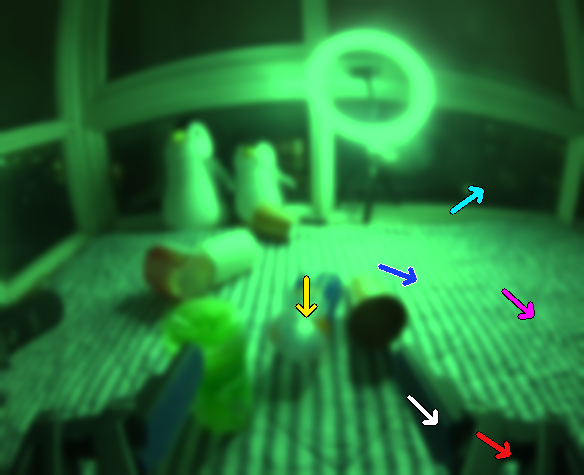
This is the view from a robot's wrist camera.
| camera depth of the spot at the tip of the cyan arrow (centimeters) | 76.3 |
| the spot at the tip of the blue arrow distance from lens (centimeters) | 46.0 |
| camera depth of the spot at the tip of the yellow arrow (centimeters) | 30.2 |
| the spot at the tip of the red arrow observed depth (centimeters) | 4.9 |
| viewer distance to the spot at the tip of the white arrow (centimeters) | 7.0 |
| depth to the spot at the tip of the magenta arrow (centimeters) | 32.7 |
